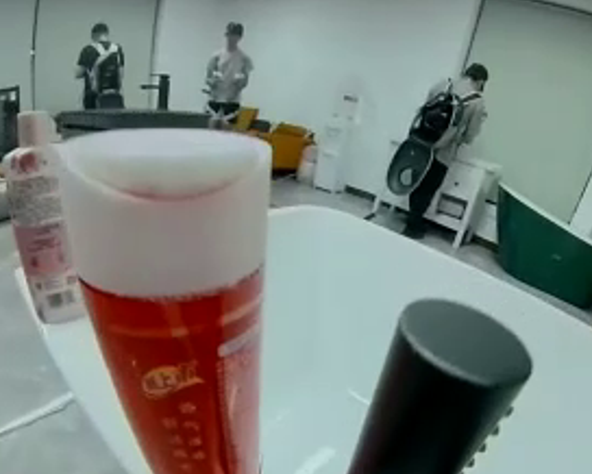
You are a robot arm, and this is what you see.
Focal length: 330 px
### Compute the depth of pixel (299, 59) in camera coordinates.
Around 456.4 cm.

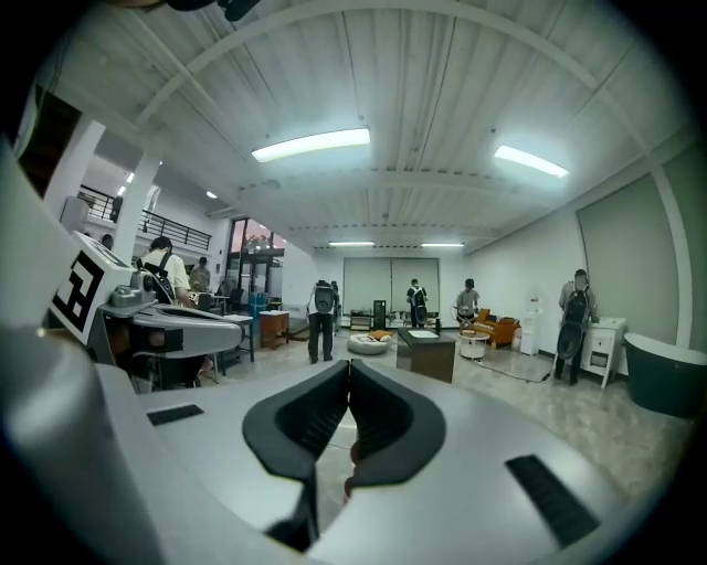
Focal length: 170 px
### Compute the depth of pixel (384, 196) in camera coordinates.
Around 276.4 cm.

